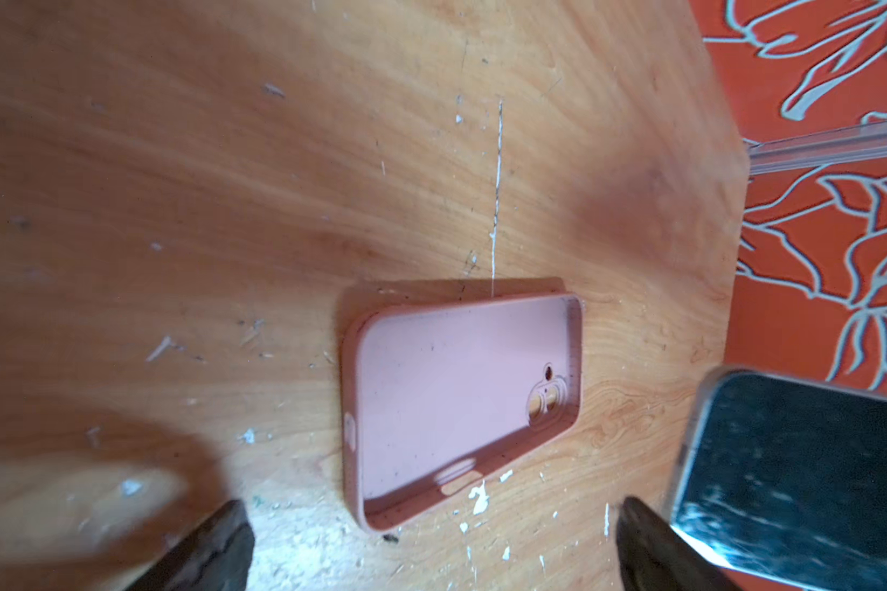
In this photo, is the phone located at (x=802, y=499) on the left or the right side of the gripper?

right

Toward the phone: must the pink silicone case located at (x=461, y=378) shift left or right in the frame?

right

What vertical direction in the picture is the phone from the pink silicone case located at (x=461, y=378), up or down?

down

